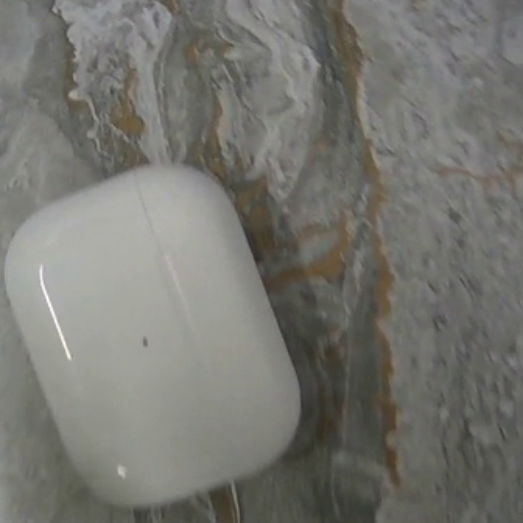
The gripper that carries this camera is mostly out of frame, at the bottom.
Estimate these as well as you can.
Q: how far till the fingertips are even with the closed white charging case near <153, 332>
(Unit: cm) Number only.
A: 2
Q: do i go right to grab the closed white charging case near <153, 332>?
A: No.
